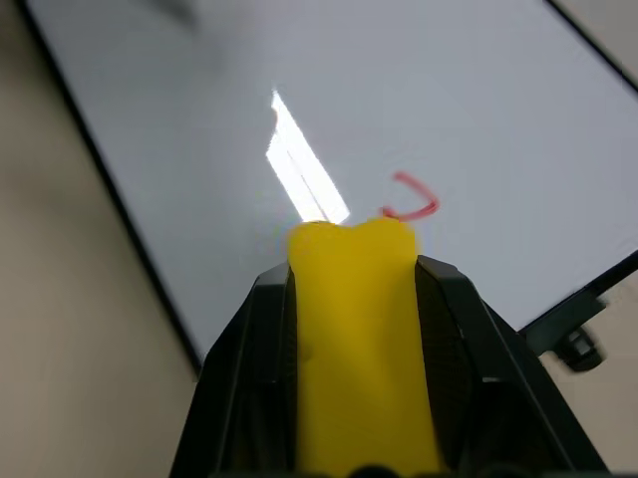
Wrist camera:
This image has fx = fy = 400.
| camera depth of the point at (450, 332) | 7 centimetres |
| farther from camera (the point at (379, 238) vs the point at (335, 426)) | the point at (379, 238) |
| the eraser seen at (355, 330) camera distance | 8 centimetres |
